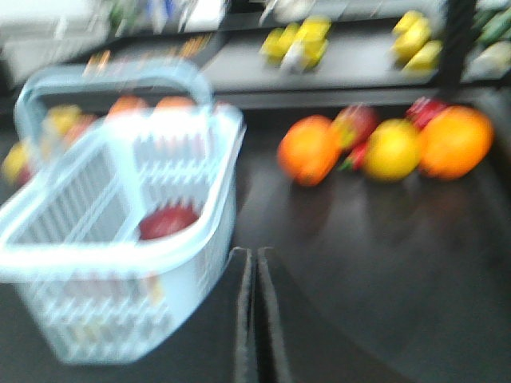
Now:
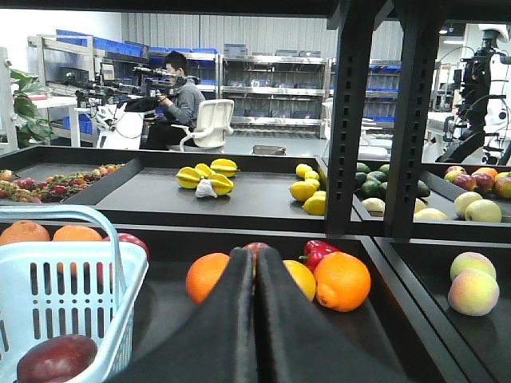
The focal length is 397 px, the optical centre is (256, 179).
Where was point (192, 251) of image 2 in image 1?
[282, 127]
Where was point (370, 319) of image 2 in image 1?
[481, 186]
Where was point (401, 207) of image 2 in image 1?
out of view
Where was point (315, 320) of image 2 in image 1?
on the gripper
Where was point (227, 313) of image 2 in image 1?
on the gripper
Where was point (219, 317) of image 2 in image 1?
on the gripper
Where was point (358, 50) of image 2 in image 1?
out of view
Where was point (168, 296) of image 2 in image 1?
[261, 170]
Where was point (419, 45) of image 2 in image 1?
out of view
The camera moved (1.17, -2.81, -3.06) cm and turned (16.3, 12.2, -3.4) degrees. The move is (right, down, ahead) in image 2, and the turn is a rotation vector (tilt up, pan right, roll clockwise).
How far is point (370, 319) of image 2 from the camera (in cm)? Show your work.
Same point in image 1: (481, 186)
Lens distortion: small
Corrected for the turn = (481, 186) rotated by (-16.3, -12.2, 3.4) degrees = (383, 308)
Shift in x = 383 - 370 = 13 px
Pixels from centre = 383 - 256 = 127 px
Depth = (focal length * move right - pixels from centre * move ahead) / shift = (397 * 1.17 - 127 * (-3.06)) / 13 = (464.49 - (-388.62)) / 13 = 853.11 / 13 = 65.6 cm
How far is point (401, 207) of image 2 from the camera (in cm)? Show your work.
Same point in image 1: out of view, so can't triangulate
Estimated depth: about 82.3 cm
